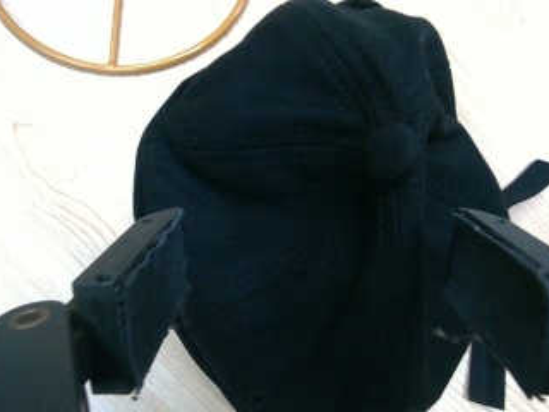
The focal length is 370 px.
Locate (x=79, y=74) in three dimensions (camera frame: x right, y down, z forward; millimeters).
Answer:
(-110, -74, 212)

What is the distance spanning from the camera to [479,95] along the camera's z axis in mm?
235

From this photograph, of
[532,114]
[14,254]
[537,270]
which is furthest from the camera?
[532,114]

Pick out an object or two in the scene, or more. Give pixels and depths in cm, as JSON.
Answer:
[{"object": "top button", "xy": [390, 153], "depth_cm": 9.8}, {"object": "black cap", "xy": [301, 213], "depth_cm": 13.2}]

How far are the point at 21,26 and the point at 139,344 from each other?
0.736 ft

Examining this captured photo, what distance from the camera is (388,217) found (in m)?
0.10

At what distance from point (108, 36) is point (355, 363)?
8.52 inches

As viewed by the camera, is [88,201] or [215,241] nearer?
[215,241]

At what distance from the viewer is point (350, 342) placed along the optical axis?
12.0cm

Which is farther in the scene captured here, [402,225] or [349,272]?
[349,272]

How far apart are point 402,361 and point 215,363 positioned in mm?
69

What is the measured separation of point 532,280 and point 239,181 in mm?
92

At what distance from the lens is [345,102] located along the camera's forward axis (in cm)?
11.3

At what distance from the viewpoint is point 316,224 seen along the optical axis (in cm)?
12.9

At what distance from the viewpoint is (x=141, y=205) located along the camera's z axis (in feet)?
0.54

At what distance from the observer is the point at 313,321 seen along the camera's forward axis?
0.422ft

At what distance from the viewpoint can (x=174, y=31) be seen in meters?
0.22

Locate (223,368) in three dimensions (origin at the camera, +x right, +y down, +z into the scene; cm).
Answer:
(-1.9, 6.1, 14.1)
